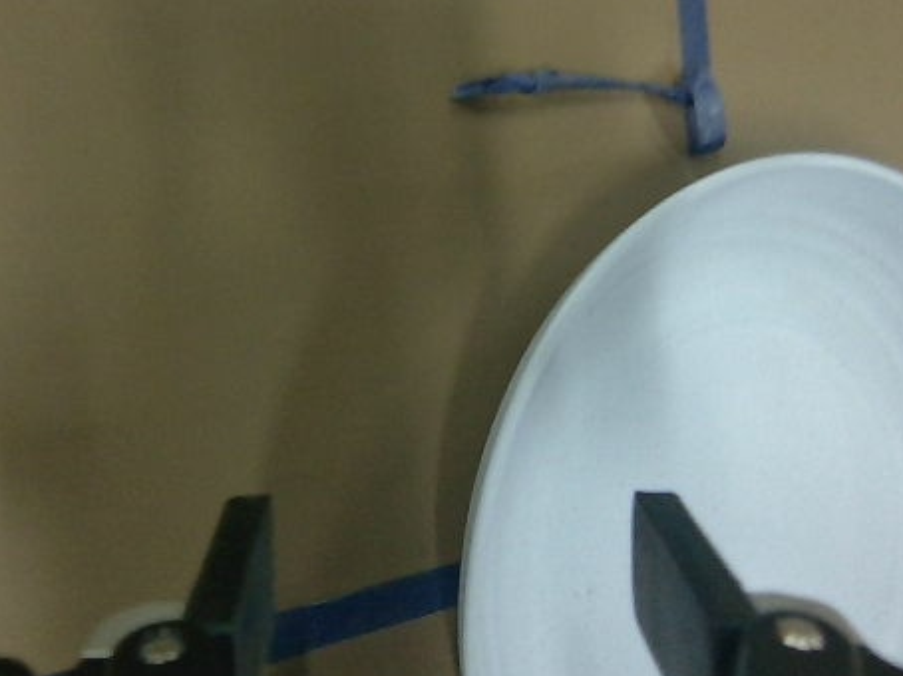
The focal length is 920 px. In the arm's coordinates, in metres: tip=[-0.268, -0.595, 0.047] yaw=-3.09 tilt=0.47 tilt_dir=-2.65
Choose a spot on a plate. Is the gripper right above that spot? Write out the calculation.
Plate: pixel (782, 352)
Where the gripper would land: (350, 487)
Error right in the image: about 0.127 m
Error up in the image: about 0.023 m
Image right, in the arm's axes = (cos(yaw), sin(yaw)) = (cos(-3.09), sin(-3.09)) = (-0.999, -0.052)
Image up, in the arm's axes = (-sin(yaw), cos(yaw)) = (0.052, -0.999)
Move = error right * image right + error up * image up = 0.127 * (-0.999, -0.052) + 0.023 * (0.052, -0.999) = (-0.126, -0.030) m
Goal = tip + move = (-0.268, -0.595) + (-0.126, -0.030) = (-0.394, -0.625) m
Length of the move = sqrt((-0.126)^2 + (-0.030)^2) = 0.130 m
Lined up (within 0.02 m)? 0.130 >= 0.02, so no
